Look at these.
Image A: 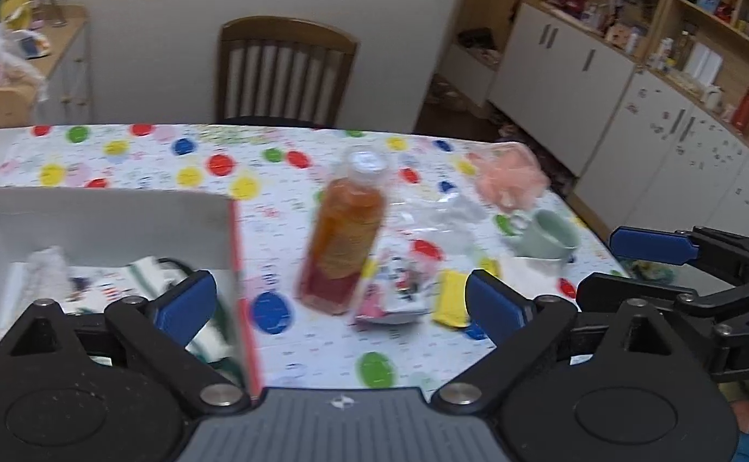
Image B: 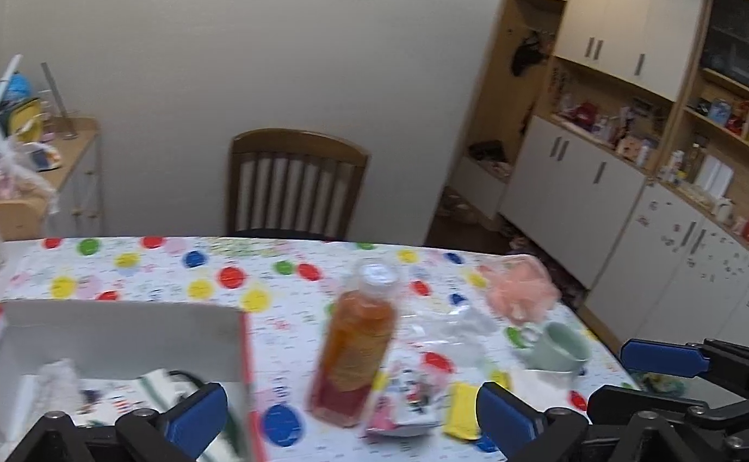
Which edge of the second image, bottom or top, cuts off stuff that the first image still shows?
bottom
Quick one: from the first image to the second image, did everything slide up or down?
down
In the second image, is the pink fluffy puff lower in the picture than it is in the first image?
yes
